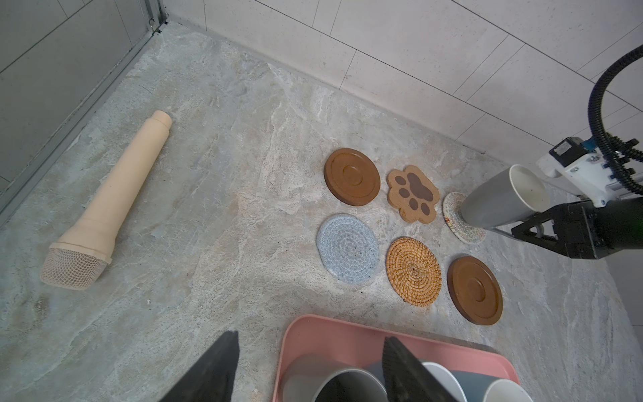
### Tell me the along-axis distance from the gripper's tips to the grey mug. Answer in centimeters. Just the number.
28.0

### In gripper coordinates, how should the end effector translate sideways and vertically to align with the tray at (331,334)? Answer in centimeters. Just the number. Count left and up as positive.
(-3.0, -18.5)

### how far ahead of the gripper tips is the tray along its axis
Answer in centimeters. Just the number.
14.3

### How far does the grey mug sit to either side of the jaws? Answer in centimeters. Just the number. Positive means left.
-31.9

